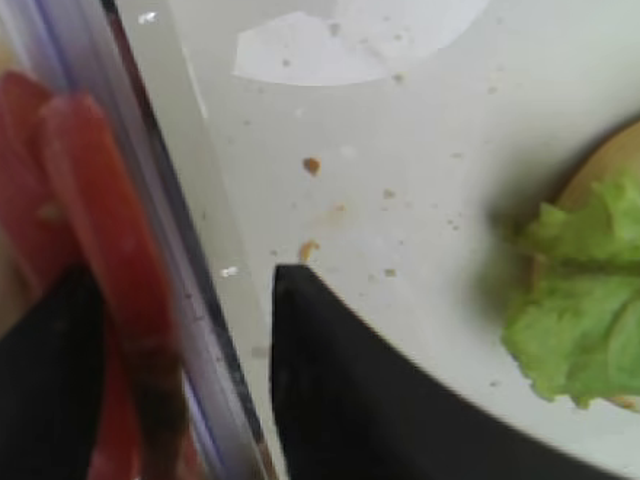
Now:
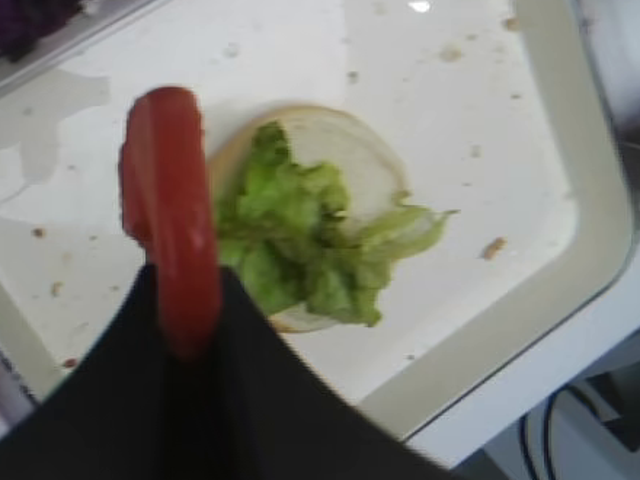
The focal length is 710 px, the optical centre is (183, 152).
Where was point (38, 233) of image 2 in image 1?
[310, 167]
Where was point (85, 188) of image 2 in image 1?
[409, 114]
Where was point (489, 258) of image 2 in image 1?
out of view
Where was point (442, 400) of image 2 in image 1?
out of view
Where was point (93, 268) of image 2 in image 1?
[370, 234]
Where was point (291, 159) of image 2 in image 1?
out of view
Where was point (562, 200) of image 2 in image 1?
out of view
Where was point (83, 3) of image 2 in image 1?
out of view
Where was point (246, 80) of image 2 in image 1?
out of view
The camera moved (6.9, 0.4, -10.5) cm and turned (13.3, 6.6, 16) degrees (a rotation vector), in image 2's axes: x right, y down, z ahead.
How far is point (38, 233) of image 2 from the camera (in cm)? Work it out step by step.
Same point in image 1: (310, 167)
Lens distortion: small
Without the rotation = (310, 167) rotated by (-13.3, -6.6, -16) degrees = (252, 307)
Parallax in x = 252 - 38 = 214 px
Pixels from centre = 252 - 183 = 69 px
Depth = (focal length × move right - pixels from centre × move ahead) / parallax = (710 × 6.9 - 69 × (-10.5)) / 214 = (4899 - (-724.5)) / 214 = 5623.5 / 214 = 26.3 cm
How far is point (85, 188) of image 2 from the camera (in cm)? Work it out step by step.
Same point in image 1: (409, 114)
Lens distortion: small
Without the rotation = (409, 114) rotated by (-13.3, -6.6, -16) degrees = (327, 228)
Parallax in x = 327 - 85 = 242 px
Pixels from centre = 327 - 183 = 144 px
Depth = (focal length × move right - pixels from centre × move ahead) / parallax = (710 × 6.9 - 144 × (-10.5)) / 242 = (4899 - (-1512)) / 242 = 6411 / 242 = 26.5 cm
